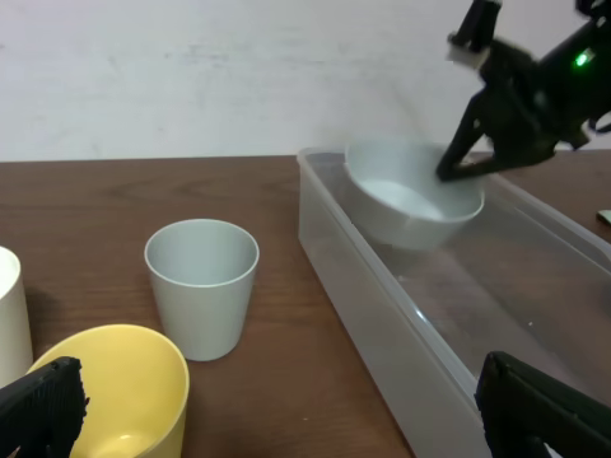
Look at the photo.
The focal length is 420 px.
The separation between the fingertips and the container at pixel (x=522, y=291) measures 34.9 cm.
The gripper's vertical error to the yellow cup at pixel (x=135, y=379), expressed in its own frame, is 10.7 cm down.
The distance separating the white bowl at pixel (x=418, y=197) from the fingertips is 36.0 cm.
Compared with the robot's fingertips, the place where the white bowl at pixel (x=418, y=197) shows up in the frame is higher.
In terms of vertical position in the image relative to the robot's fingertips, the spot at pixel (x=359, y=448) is further down.
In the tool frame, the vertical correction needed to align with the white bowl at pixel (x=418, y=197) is 8.2 cm down.
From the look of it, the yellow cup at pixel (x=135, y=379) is 23.4 cm from the camera.
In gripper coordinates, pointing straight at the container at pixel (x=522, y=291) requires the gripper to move down.
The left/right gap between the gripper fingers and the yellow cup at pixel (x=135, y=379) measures 7.7 cm left.
